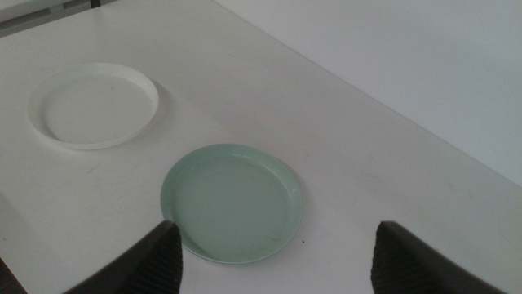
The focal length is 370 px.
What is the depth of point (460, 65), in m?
0.561
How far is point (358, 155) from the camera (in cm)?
59.5
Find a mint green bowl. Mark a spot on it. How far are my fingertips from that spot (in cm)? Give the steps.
Where the fingertips would meet: at (281, 244), depth ≈ 11.9 cm
Mint green bowl: at (232, 200), depth ≈ 50.2 cm
Forward = object depth - fingertip depth = 50.2 - 11.9 = 38.3 cm
Right of the fingertips ≈ -4.5 cm
Down from the fingertips ≈ 4.2 cm
Distance = √(forward² + right² + down²) = √(38.3² + (-4.5)² + 4.2²) = 38.8 cm
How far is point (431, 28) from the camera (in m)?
0.560
